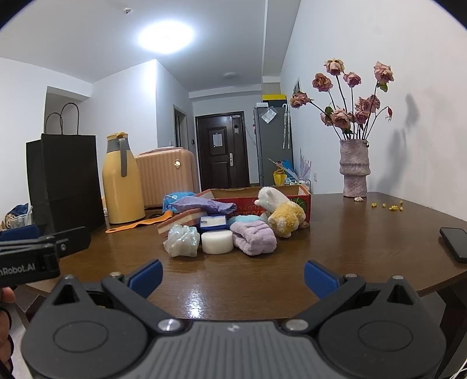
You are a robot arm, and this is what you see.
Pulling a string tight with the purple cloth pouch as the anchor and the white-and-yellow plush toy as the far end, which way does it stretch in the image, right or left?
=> right
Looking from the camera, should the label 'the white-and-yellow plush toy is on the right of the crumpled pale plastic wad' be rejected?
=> no
